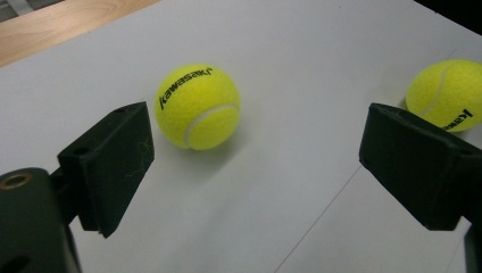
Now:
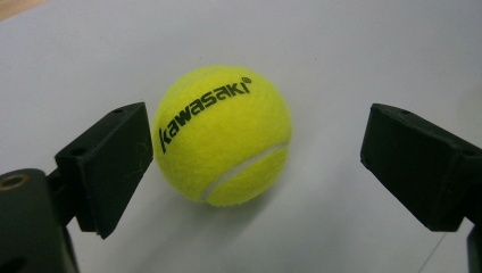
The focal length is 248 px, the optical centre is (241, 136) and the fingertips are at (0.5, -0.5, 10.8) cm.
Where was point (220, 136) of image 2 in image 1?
[194, 95]
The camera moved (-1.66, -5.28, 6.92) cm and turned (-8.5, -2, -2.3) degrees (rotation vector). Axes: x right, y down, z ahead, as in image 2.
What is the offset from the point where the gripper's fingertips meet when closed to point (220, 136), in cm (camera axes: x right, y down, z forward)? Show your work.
Same point in image 1: (194, 95)
Lens distortion: small
Without the rotation = (194, 95) rotated by (8.5, 2, 2.3) degrees = (204, 55)
Parallax in y = 55 - 136 = -81 px
Pixels from centre = 55 - 136 = -81 px
Depth = (focal length * move down - pixels from centre * move ahead) / parallax = (248 * (-5.28) - (-81) * 6.92) / (-81) = (-1309.44 - (-560.52)) / (-81) = -748.92 / (-81) = 9.2 cm
Right of the camera = (x - centre x) * depth / focal length = (220 - 241) * 9.2 / 248 = -0.8 cm
Down from the camera = (y - centre y) * depth / focal length = (136 - 136) * 9.2 / 248 = 0.0 cm
Offset = (right, down, depth) - fingertips = (-0.8, 0.0, 9.2) - (0.5, -0.5, 10.8) = (-1.3, 0.5, -1.6) cm
Would the fingertips close on that exact spot? yes
